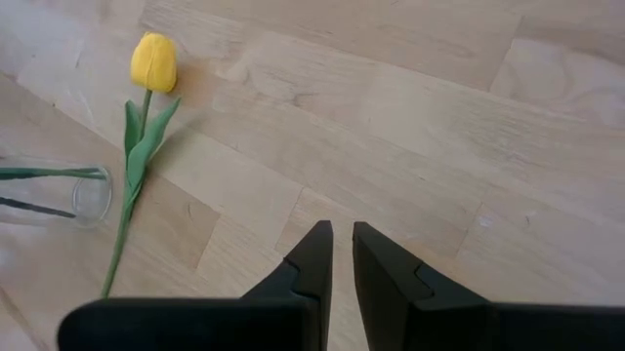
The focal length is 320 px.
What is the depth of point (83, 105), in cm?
31.5
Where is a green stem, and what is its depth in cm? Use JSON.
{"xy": [148, 92], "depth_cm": 27.0}
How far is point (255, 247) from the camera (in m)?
0.219
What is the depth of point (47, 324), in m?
0.286
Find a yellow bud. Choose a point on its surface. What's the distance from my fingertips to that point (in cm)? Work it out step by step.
Where the fingertips would meet: pixel (345, 230), depth ≈ 10.9 cm
Yellow bud: pixel (152, 62), depth ≈ 24.5 cm
Ahead = object depth − fingertip depth = 24.5 − 10.9 = 13.6 cm
Right of the fingertips ≈ -13.7 cm
Down from the fingertips ≈ -10.8 cm
Straight-line distance = √(ahead² + right² + down²) = √(13.6² + (-13.7)² + (-10.8)²) = 22.1 cm
